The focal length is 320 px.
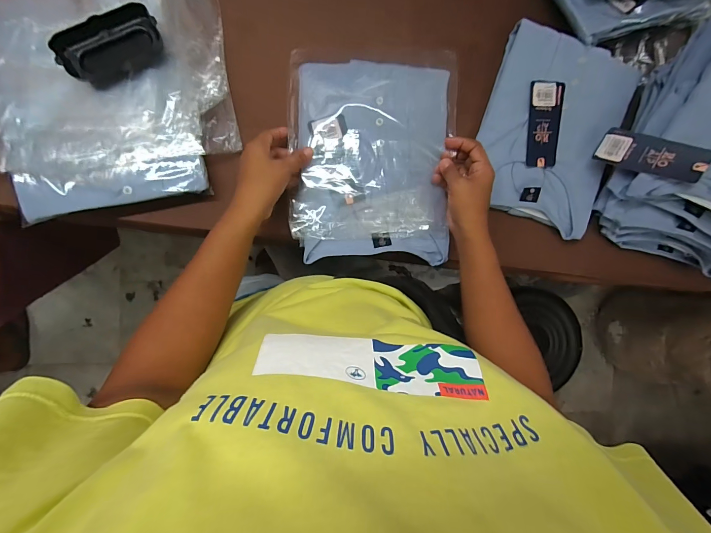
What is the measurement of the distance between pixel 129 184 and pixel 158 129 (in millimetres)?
78

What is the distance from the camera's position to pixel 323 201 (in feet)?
1.413

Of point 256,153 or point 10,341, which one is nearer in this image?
point 256,153

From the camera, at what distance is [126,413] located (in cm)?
21.5

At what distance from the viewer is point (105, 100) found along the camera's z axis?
392 millimetres

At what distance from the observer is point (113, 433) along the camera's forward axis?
19.5cm

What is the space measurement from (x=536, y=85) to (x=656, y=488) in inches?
19.58

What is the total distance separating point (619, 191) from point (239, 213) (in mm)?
535

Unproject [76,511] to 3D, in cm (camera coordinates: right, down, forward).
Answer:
(-11.0, 9.7, 12.7)

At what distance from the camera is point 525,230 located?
1.869ft

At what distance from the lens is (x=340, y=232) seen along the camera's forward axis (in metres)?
0.440

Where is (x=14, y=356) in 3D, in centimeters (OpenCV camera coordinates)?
(-128.5, 34.0, 121.2)

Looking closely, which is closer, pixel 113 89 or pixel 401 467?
pixel 401 467

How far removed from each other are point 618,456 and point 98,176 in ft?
1.991

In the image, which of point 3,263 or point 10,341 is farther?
point 10,341

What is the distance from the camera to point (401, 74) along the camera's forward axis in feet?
1.429

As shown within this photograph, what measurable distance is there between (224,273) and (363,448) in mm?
240

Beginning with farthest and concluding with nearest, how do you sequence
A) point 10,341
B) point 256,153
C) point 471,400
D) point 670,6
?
point 10,341
point 670,6
point 256,153
point 471,400

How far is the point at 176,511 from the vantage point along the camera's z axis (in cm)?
12.5

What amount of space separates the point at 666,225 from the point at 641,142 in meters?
0.140

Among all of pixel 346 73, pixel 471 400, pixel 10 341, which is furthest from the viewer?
pixel 10 341

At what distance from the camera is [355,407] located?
0.184 m

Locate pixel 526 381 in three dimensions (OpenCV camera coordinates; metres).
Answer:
(0.193, 0.130, 0.362)
